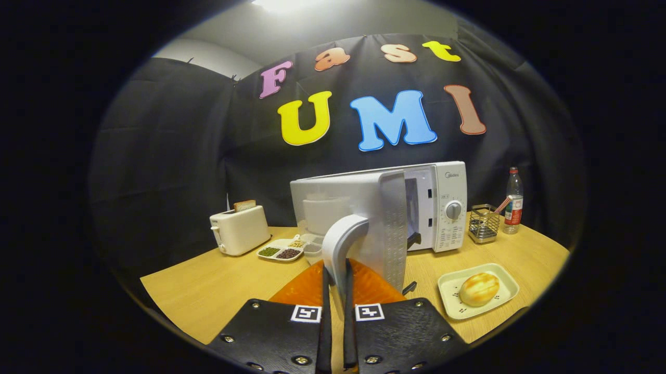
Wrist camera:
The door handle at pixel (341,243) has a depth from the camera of 0.114 m.
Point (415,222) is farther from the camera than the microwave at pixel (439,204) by 0.058 m.
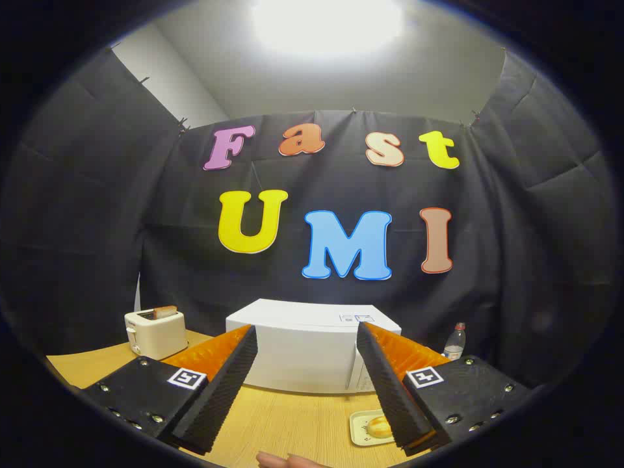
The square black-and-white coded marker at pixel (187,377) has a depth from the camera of 0.058 m.
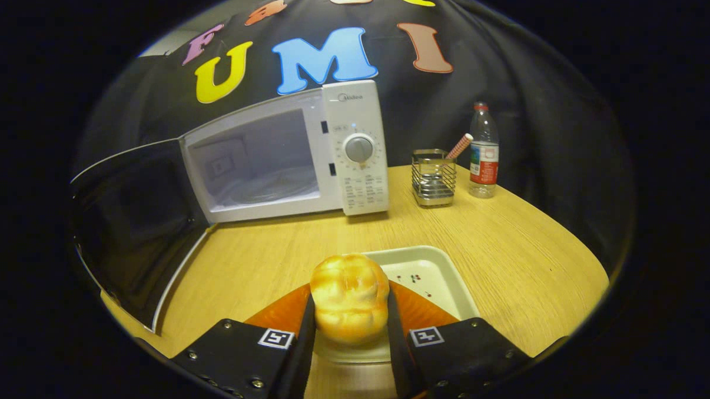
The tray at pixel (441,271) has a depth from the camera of 0.173 m.
